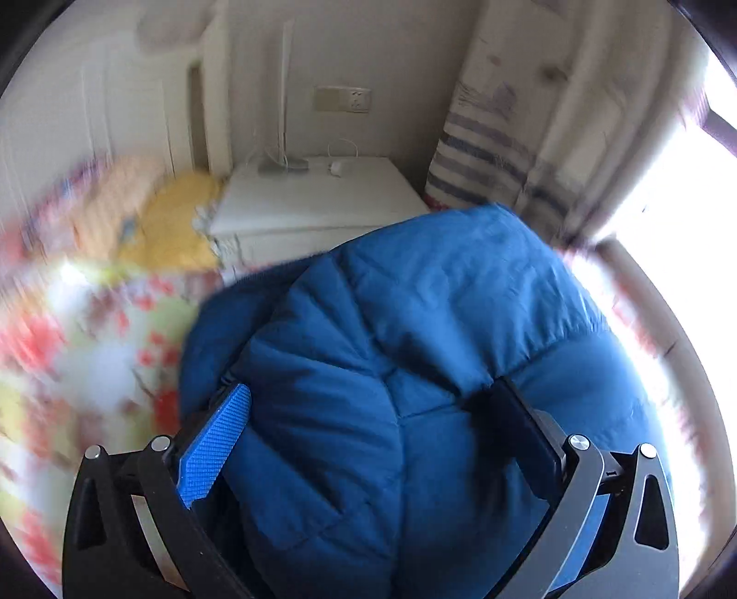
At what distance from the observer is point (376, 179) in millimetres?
738

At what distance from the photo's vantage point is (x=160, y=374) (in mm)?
167

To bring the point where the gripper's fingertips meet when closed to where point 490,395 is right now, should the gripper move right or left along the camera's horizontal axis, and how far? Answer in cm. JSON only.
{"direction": "right", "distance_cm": 4.6}

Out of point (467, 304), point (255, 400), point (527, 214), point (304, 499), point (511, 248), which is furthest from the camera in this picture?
point (527, 214)

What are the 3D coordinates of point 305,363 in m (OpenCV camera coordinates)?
(-0.022, 0.020, 0.094)

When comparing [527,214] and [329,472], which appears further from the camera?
[527,214]

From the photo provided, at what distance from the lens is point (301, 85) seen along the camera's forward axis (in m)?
0.629

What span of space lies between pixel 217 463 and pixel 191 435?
0.014 m

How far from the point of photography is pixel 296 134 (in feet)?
2.446

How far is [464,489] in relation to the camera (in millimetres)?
77

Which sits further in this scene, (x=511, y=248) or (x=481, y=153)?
(x=481, y=153)

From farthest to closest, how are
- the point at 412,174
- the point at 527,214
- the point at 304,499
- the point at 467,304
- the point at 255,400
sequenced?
the point at 412,174
the point at 527,214
the point at 467,304
the point at 255,400
the point at 304,499

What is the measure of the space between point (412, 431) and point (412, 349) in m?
0.030

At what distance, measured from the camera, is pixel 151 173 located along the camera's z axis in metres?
0.576

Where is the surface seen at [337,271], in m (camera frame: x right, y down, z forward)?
(-0.014, -0.014, 0.118)

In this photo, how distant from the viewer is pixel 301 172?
2.347 ft

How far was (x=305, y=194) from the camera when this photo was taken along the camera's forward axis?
2.091 ft

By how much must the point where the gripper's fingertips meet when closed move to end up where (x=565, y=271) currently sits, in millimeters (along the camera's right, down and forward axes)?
(118, -55, 11)

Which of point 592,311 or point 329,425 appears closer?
point 329,425

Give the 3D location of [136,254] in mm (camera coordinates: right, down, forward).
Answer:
(-526, -114, 472)

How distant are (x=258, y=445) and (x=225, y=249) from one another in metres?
0.579

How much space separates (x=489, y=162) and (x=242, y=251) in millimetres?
621

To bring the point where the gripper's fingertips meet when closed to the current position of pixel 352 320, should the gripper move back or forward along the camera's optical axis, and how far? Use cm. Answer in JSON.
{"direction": "back", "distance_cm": 2.5}

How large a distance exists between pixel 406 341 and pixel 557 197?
21.62 inches

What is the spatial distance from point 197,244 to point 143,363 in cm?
42.5

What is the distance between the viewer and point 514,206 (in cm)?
56.7

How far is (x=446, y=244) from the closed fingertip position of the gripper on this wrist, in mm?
75
